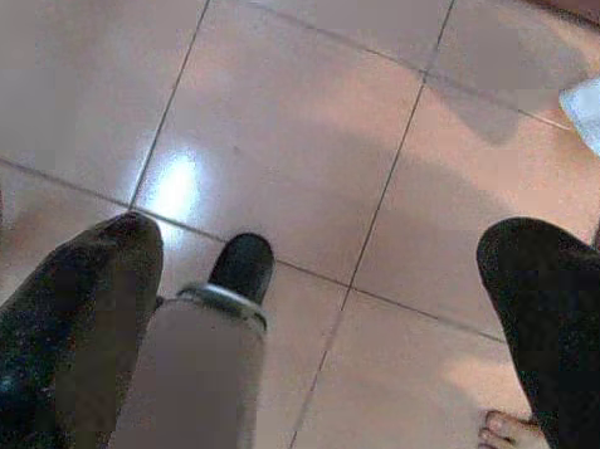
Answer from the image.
Pixel (516, 19) sits 26 inches from the camera.
Pixel (86, 274) sits 3 inches from the camera.
Pixel (1, 230) sits 24 inches from the camera.
Pixel (356, 130) sits 25 inches from the camera.
Pixel (276, 8) sits 24 inches from the camera.
Pixel (556, 439) sits 3 inches from the camera.
Pixel (44, 394) has a depth from the camera of 2 inches.
